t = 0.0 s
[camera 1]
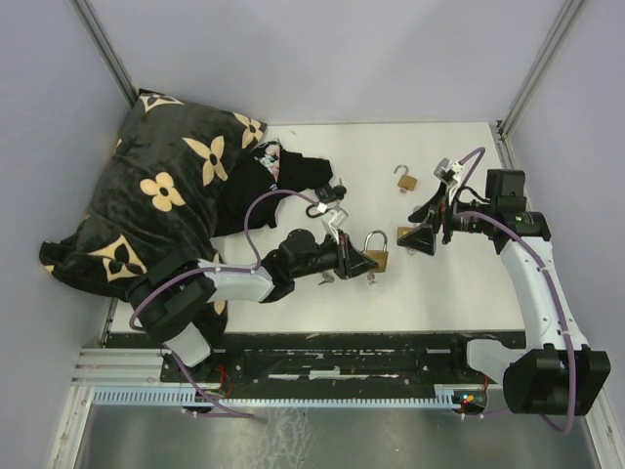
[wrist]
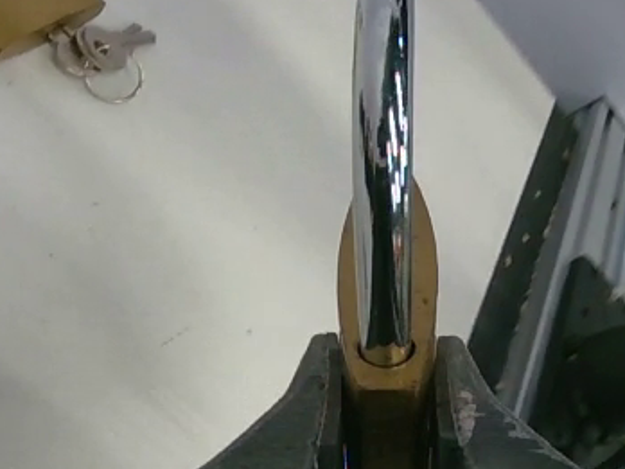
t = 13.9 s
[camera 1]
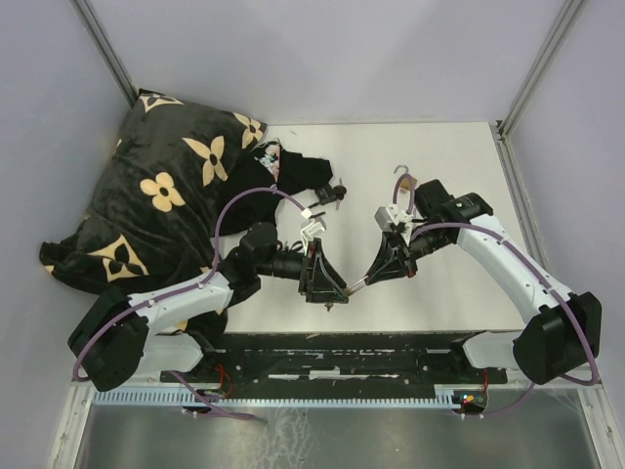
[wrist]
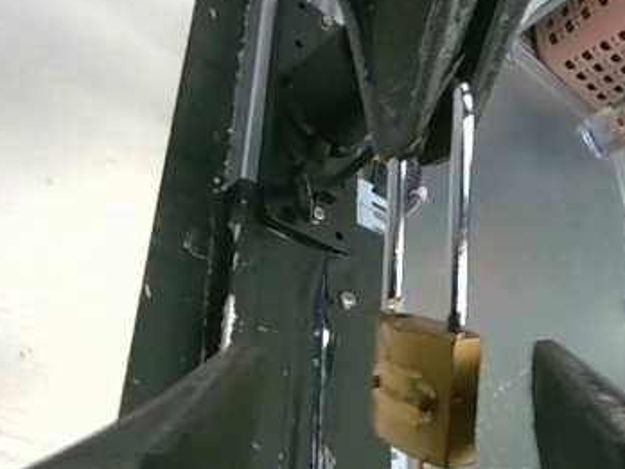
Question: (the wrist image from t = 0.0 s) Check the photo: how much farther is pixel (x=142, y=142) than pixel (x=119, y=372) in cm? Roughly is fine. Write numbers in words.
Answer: four centimetres

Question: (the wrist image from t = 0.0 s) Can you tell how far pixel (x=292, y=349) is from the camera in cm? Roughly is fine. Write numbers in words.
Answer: thirty-one centimetres

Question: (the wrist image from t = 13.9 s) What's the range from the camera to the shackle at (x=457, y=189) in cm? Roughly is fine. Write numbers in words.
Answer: thirteen centimetres

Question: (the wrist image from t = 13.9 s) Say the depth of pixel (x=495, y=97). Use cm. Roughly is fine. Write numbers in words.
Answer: sixty-eight centimetres

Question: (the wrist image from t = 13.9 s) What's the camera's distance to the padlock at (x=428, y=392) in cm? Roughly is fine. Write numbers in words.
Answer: thirteen centimetres

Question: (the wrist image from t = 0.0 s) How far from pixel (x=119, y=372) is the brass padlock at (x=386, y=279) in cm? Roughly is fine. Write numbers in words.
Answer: nineteen centimetres

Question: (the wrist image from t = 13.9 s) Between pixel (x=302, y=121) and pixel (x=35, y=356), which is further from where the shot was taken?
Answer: pixel (x=302, y=121)

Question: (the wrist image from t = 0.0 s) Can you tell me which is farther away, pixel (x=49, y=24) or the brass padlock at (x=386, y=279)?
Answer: pixel (x=49, y=24)

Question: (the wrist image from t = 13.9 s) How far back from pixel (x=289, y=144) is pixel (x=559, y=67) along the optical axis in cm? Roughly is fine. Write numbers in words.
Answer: thirty-five centimetres

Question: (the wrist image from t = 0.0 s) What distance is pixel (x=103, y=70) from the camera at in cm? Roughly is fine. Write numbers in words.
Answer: thirty centimetres

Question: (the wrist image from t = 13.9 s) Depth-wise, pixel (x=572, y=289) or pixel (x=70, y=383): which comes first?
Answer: pixel (x=70, y=383)

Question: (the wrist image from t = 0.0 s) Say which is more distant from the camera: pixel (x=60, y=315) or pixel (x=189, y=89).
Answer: pixel (x=189, y=89)

